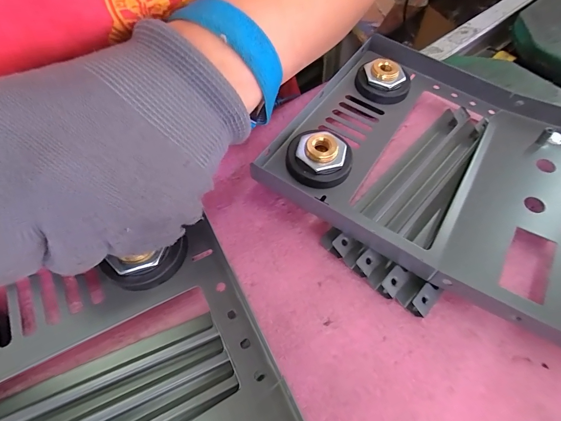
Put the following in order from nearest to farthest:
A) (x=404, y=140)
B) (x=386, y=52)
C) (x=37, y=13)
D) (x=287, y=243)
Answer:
1. (x=37, y=13)
2. (x=287, y=243)
3. (x=404, y=140)
4. (x=386, y=52)

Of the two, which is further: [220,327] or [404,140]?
[404,140]

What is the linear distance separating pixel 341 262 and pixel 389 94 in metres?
0.12

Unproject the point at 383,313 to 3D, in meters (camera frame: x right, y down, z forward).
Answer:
(0.053, 0.052, 0.161)

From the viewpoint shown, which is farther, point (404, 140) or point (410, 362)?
point (404, 140)

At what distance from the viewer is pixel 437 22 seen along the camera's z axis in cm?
103.5

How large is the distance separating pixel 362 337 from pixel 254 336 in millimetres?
53

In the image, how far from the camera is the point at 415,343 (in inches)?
5.99

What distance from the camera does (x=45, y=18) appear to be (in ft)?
0.46

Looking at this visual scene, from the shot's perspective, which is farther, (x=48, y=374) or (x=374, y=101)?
(x=374, y=101)

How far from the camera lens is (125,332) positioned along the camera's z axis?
16.1 cm

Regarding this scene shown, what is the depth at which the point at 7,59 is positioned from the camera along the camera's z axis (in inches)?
5.61

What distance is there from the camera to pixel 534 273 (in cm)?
17.1

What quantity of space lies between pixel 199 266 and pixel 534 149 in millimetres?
220

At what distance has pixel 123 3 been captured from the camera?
14.9 cm

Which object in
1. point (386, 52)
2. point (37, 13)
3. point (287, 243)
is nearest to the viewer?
point (37, 13)

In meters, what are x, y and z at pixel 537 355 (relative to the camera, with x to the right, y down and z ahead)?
(0.123, 0.069, 0.145)

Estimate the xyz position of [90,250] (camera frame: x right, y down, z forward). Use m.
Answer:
(-0.068, 0.014, 0.125)

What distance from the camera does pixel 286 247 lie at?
0.18 metres

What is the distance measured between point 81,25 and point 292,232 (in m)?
0.13

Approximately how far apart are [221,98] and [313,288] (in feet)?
0.34

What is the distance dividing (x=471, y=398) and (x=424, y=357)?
0.03 m

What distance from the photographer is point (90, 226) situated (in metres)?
0.12
